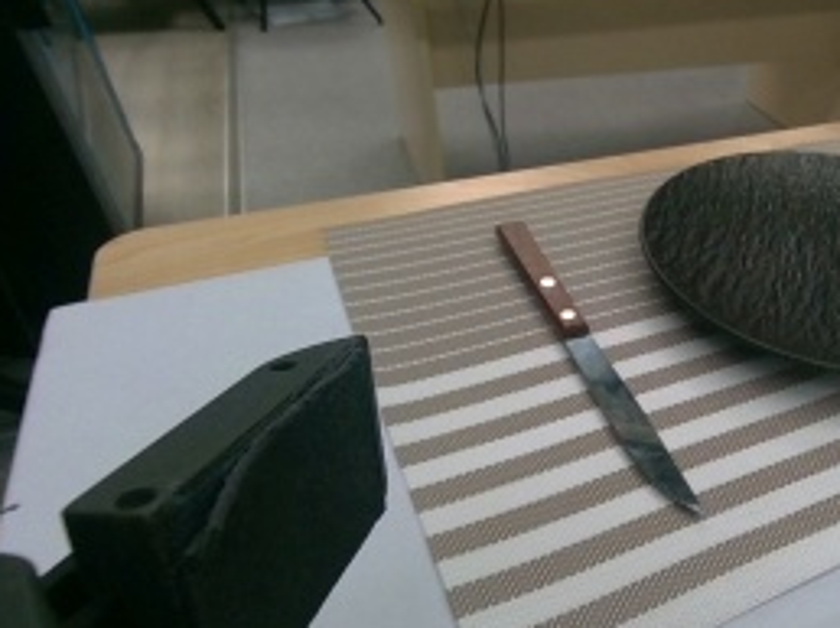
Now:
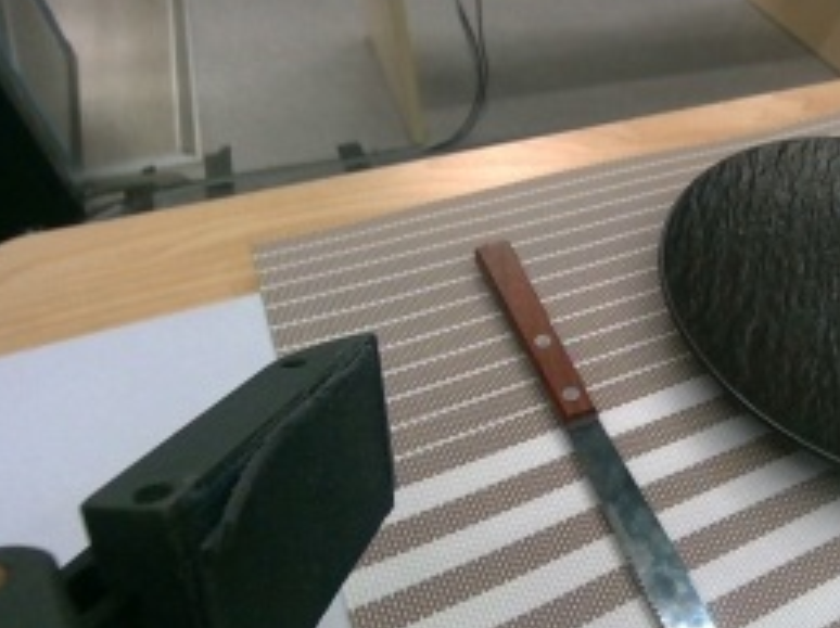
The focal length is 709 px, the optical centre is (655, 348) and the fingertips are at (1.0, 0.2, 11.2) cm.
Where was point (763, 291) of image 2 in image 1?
[724, 253]
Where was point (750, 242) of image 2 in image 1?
[715, 222]
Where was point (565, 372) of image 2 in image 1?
[565, 301]
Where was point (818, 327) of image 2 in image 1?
[768, 276]
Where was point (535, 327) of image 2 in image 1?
[542, 273]
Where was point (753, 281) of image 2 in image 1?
[716, 247]
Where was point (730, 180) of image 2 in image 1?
[700, 180]
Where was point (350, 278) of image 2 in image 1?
[397, 247]
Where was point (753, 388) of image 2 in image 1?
[710, 308]
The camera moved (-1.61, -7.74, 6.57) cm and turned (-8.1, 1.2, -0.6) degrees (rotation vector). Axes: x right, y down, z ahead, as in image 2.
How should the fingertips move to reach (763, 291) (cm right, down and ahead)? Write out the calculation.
Same point in image 1: (724, 253)
Lens distortion: small
Without the rotation = (724, 253) rotated by (8.1, -1.2, 0.6) degrees = (712, 149)
Disparity in y = 149 - 291 = -142 px
Pixels from centre = 149 - 348 = -199 px
Depth = (focal length * move down - pixels from centre * move ahead) / disparity = (709 * (-7.74) - (-199) * 6.57) / (-142) = (-5487.66 - (-1307.43)) / (-142) = -4180.23 / (-142) = 29.4 cm
Right of the camera = (x - centre x) * depth / focal length = (763 - 655) * 29.4 / 709 = 4.5 cm
Down from the camera = (y - centre y) * depth / focal length = (291 - 348) * 29.4 / 709 = -2.4 cm
Offset = (right, down, depth) - fingertips = (4.5, -2.4, 29.4) - (1.0, 0.2, 11.2) = (3.5, -2.6, 18.2) cm
Between the fingers? no
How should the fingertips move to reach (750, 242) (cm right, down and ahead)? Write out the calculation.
Same point in image 1: (715, 222)
Lens distortion: small
Without the rotation = (715, 222) rotated by (8.1, -1.2, 0.6) degrees = (704, 116)
Disparity in y = 116 - 242 = -126 px
Pixels from centre = 116 - 348 = -232 px
Depth = (focal length * move down - pixels from centre * move ahead) / disparity = (709 * (-7.74) - (-232) * 6.57) / (-126) = (-5487.66 - (-1524.24)) / (-126) = -3963.42 / (-126) = 31.5 cm
Right of the camera = (x - centre x) * depth / focal length = (750 - 655) * 31.5 / 709 = 4.2 cm
Down from the camera = (y - centre y) * depth / focal length = (242 - 348) * 31.5 / 709 = -4.7 cm
Offset = (right, down, depth) - fingertips = (4.2, -4.7, 31.5) - (1.0, 0.2, 11.2) = (3.2, -4.9, 20.3) cm
Between the fingers? no
